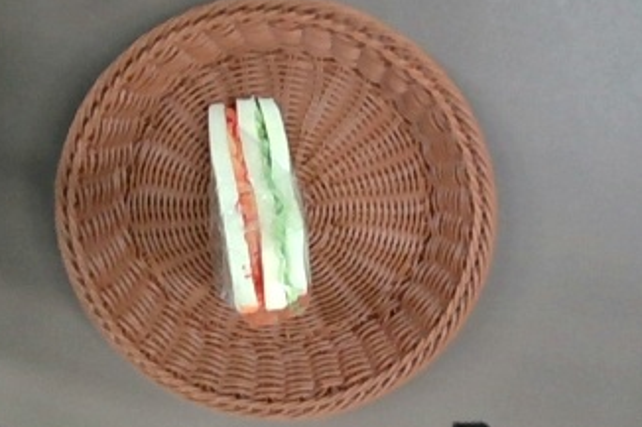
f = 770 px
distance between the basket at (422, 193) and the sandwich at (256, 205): 13.5 cm
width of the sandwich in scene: 5.3 cm
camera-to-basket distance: 54.9 cm
